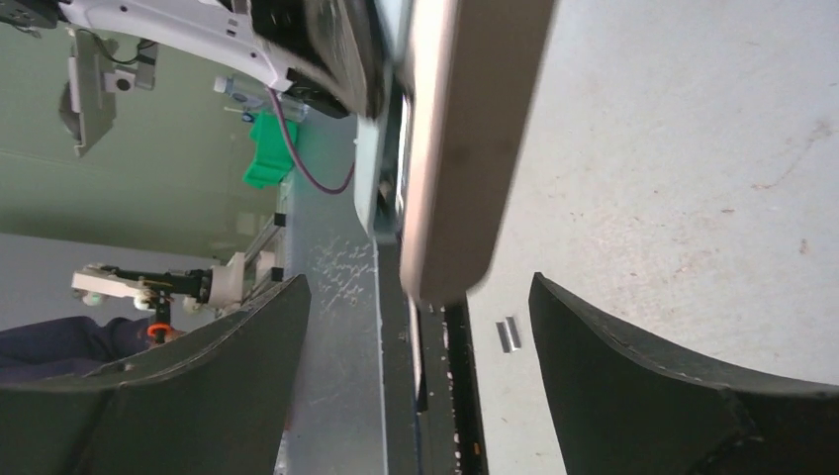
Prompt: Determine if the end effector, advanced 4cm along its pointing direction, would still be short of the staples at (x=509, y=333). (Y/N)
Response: Y.

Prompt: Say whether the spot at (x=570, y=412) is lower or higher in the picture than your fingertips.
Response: Lower.

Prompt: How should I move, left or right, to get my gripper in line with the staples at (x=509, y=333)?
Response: Right.

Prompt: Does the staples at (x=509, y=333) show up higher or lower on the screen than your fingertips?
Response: Lower.

